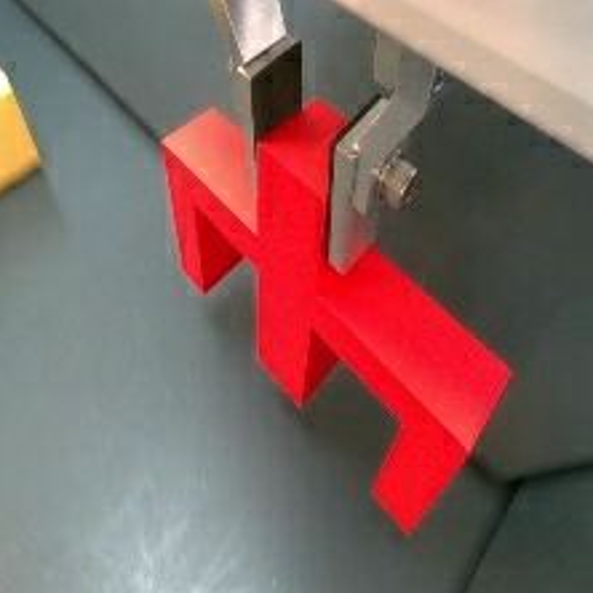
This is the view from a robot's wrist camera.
What's the camera's distance to the spot at pixel (575,20)?
Answer: 0.059m, roughly.
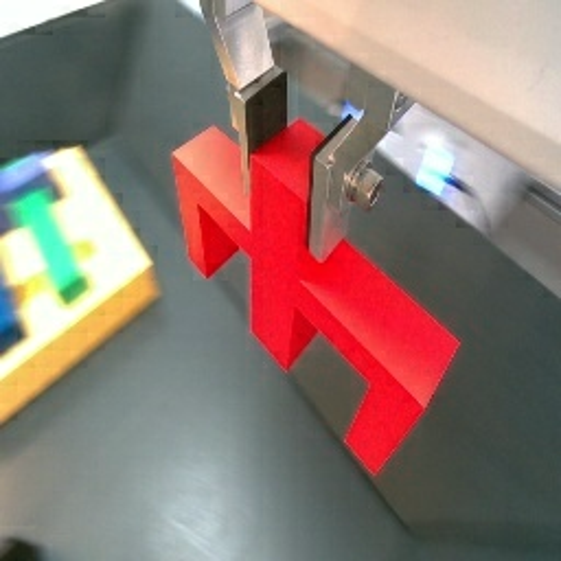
What's the camera's distance to the spot at pixel (386,437)?
Answer: 0.154m, roughly.
